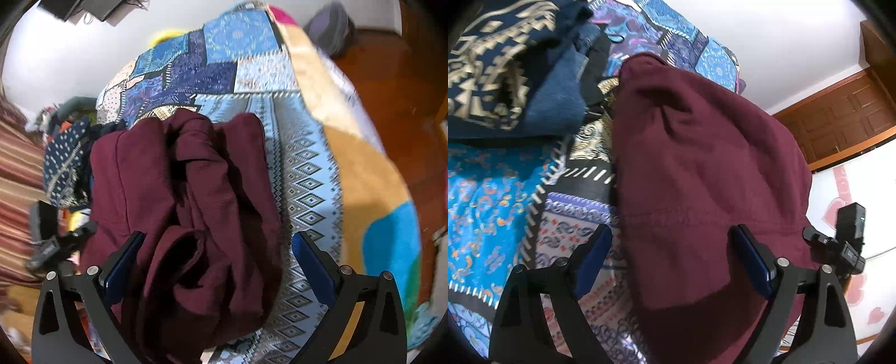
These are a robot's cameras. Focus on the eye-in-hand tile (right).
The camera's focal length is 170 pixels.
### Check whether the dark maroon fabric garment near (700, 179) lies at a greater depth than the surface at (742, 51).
no

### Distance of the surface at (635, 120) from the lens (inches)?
approx. 4.8 in

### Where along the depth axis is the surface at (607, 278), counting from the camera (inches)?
approx. 4.4 in

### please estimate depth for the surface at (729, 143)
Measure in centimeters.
approx. 12.7 cm

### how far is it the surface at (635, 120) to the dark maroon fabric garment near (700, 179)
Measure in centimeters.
approx. 6.5 cm

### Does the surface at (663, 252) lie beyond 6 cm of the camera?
yes

